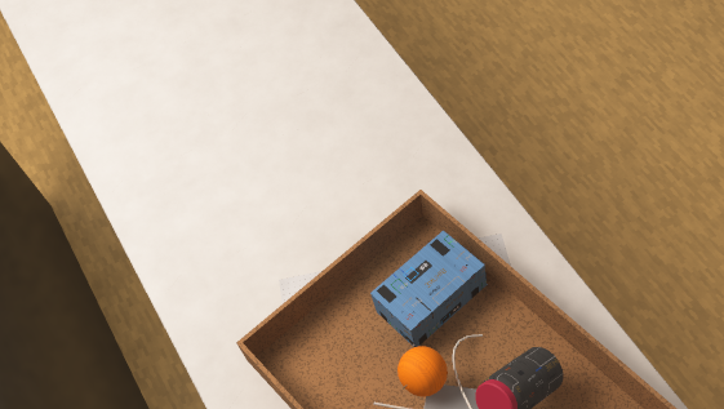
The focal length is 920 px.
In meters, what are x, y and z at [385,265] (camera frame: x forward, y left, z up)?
(1.580, -0.040, -0.104)

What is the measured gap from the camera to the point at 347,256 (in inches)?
59.83

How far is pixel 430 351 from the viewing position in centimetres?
136.5

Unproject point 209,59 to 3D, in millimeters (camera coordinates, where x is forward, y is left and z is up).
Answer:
(1881, 305, 289)

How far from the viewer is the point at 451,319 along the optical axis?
1511mm

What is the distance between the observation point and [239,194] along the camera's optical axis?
1699 millimetres

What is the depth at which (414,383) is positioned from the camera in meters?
1.350

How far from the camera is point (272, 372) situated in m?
1.501

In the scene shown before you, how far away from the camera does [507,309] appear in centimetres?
150.7

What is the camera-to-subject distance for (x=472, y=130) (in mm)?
2855

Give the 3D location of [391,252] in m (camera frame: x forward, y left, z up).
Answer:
(1.592, -0.051, -0.083)

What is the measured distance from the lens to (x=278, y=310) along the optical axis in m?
1.479

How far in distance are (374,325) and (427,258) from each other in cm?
14.3
